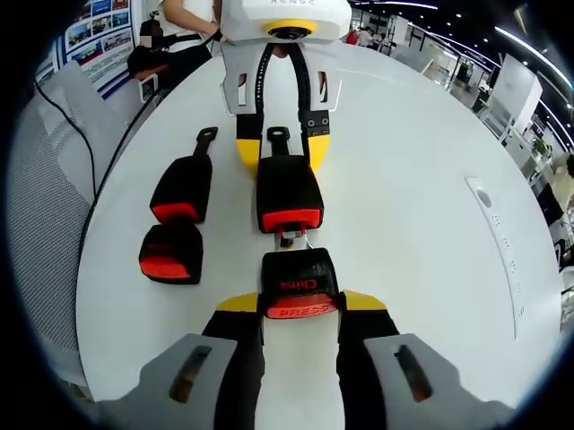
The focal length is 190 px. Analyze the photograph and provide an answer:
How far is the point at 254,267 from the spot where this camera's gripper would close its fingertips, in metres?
0.044

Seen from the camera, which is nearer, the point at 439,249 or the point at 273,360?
the point at 273,360

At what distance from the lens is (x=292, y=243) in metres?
0.151

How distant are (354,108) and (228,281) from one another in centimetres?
33.0

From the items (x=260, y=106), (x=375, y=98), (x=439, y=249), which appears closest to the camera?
(x=260, y=106)

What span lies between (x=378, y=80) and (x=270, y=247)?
0.569 meters

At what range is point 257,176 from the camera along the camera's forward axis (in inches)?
6.44

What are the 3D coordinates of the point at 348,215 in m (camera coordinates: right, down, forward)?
(0.051, 0.002, 0.175)

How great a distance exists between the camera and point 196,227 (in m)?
0.159

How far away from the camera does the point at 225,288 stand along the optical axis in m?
0.132

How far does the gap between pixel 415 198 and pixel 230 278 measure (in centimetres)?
21.4

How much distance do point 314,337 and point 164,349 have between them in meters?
0.122

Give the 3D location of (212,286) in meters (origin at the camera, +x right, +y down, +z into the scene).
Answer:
(-0.064, 0.057, 0.132)

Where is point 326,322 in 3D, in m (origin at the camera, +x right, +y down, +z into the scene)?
(0.024, 0.081, 0.123)

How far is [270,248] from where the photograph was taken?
153 mm

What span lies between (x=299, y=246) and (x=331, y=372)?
4.13 inches

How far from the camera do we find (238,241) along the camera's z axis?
0.508ft

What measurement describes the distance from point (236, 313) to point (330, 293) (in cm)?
6.2

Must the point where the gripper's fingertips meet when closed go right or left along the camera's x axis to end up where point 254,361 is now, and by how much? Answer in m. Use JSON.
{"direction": "left", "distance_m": 0.020}

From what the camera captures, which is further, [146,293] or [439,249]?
[439,249]

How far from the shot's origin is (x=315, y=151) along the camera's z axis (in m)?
0.167

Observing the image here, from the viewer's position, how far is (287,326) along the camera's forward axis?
12.0 cm

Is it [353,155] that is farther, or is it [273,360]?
[353,155]

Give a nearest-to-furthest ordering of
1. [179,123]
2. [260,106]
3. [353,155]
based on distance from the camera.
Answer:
[260,106], [353,155], [179,123]

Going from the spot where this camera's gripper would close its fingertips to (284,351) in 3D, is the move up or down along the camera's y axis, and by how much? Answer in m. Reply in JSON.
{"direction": "down", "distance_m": 0.037}

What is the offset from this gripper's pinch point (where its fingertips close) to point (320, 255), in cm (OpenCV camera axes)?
(1.5, -3.2, 0.5)

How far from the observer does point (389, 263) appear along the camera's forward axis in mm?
150
